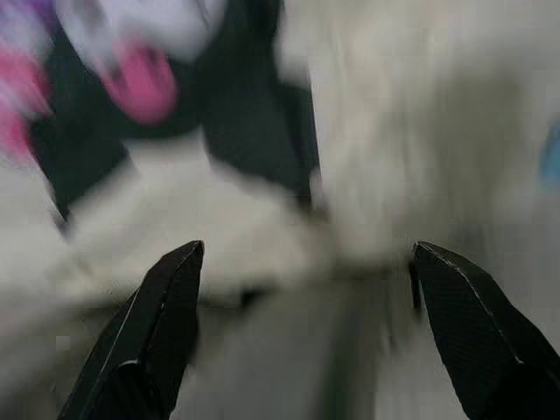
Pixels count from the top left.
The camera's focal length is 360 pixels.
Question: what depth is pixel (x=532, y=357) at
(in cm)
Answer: I'd say 6 cm.

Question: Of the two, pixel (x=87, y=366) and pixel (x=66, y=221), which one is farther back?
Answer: That would be pixel (x=66, y=221).

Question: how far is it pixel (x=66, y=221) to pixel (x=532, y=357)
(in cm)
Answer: My estimate is 25 cm.

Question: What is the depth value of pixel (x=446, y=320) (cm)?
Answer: It's about 9 cm away.

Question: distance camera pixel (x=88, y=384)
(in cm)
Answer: That's 6 cm.

